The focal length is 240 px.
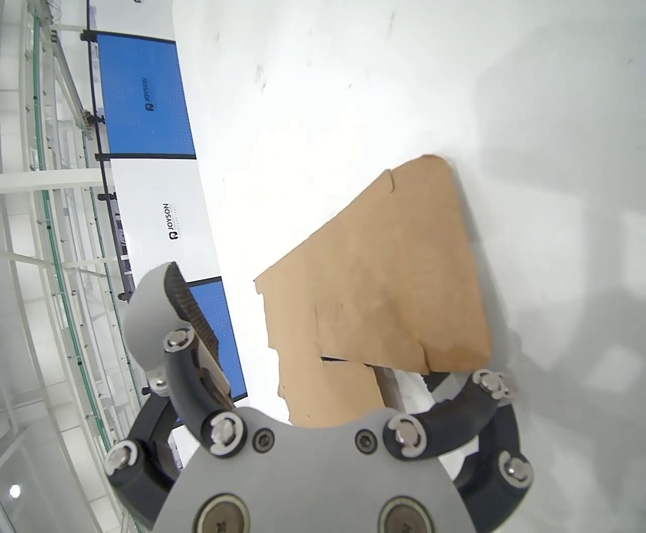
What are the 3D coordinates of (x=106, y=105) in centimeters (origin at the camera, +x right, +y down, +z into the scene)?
(-200.2, -160.9, 215.0)

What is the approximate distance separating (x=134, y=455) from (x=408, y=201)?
0.404 ft

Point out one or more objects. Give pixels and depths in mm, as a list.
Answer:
- carton (382,283): 113 mm

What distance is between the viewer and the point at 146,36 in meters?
2.394

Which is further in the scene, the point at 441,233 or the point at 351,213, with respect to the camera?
the point at 351,213

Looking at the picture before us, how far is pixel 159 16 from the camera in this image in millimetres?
2488

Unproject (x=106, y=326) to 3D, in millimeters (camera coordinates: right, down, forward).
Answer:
(-3585, 921, 3993)

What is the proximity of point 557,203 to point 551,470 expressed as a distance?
0.267 feet

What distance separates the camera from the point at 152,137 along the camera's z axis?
235.1cm

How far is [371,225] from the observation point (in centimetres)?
11.2

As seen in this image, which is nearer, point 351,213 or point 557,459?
point 557,459

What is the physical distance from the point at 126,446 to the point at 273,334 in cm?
17.8

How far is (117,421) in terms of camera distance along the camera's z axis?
3.879 metres

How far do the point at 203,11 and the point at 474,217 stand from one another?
35.9cm

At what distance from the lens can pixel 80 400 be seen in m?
3.589

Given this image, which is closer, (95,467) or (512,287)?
(512,287)

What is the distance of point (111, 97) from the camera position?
2.176m

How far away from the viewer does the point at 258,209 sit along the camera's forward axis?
0.700 feet
